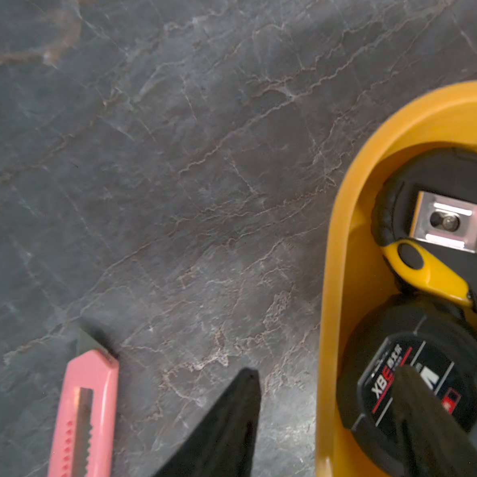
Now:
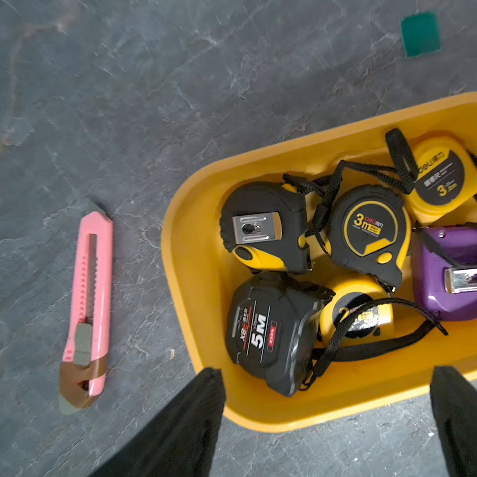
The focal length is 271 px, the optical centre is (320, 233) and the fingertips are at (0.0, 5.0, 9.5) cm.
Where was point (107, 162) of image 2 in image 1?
[114, 269]
